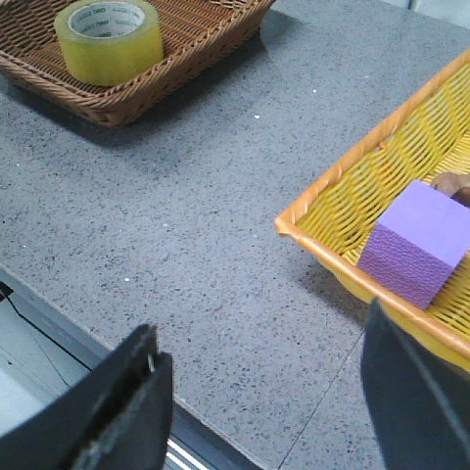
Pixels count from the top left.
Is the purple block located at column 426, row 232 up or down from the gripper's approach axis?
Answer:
Down.
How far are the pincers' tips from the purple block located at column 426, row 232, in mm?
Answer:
246 millimeters.
